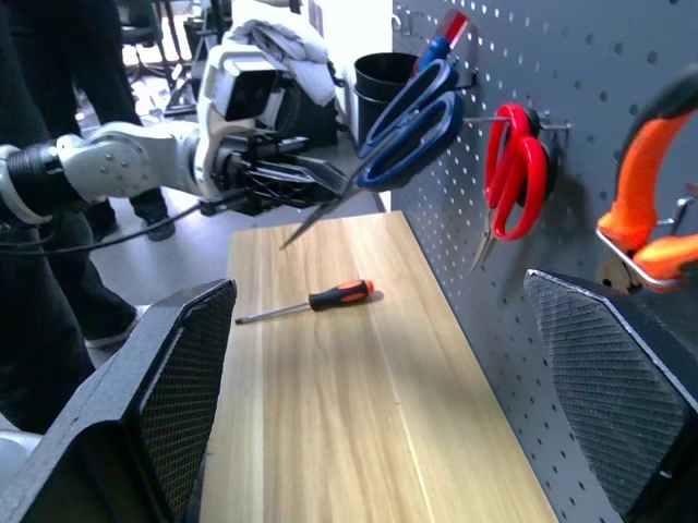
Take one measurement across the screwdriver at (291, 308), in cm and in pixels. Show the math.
True span: about 17.7 cm
Edge pixels: (237, 324), (372, 285)
Span in the image = sqrt((372 - 237)^2 + (324 - 285)^2) = 141 px
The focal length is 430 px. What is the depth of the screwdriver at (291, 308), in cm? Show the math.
Depth = focal length * true span / span in the image = 430 * 17.7 / 141 = 54.0 cm
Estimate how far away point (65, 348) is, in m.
0.849
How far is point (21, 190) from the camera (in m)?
0.373
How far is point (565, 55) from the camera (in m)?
0.250
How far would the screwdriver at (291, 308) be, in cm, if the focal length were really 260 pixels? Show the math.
Depth = focal length * true span / span in the image = 260 * 17.7 / 141 = 32.6 cm
